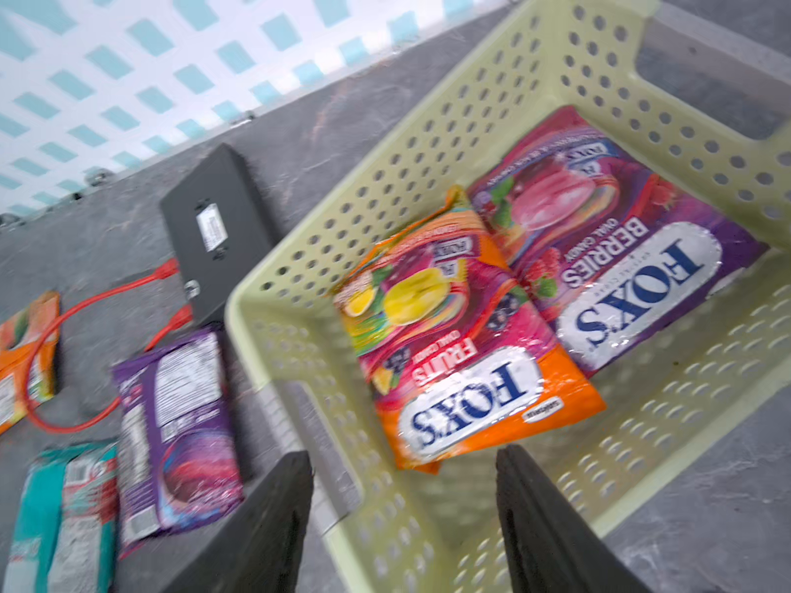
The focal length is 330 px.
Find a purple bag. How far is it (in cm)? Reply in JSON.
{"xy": [180, 483], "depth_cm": 26.6}
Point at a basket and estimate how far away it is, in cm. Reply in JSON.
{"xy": [648, 433], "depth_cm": 15.9}
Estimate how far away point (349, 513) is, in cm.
17.2
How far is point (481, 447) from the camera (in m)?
0.211
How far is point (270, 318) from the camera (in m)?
0.235
